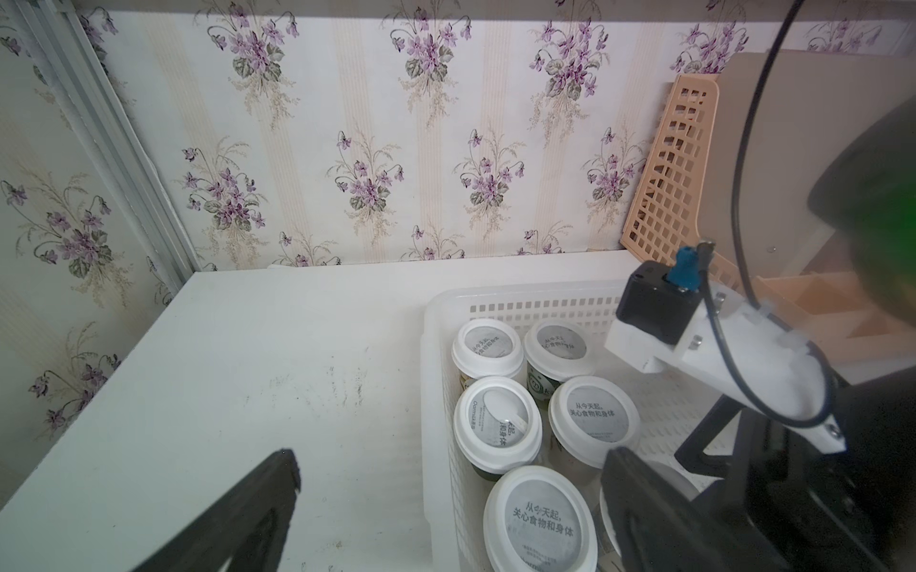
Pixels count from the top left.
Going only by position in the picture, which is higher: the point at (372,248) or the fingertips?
The point at (372,248).
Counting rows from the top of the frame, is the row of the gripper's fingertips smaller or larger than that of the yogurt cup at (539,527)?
Smaller.
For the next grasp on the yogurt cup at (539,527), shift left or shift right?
Right.
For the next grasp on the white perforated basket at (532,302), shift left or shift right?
Right.
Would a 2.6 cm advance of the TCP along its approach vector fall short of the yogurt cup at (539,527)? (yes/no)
Yes.
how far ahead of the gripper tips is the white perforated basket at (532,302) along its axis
25 cm.
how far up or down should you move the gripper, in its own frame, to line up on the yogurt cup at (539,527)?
Down 14 cm.
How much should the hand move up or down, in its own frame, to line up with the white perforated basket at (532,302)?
Down 9 cm.
